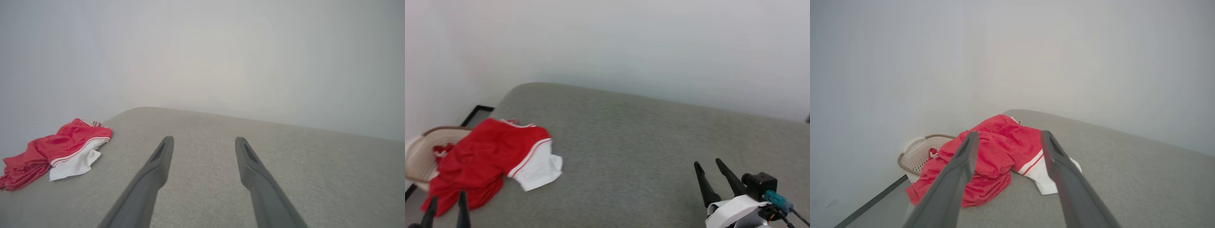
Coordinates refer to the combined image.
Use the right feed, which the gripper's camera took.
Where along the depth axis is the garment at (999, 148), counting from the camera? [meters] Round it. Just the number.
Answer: 0.29
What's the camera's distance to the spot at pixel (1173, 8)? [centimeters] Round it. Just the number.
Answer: 47
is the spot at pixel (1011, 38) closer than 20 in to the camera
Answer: no
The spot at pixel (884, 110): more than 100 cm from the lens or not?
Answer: no
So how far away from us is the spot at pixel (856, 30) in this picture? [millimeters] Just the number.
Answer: 420
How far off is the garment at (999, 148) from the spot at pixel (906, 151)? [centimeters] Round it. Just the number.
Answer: 54
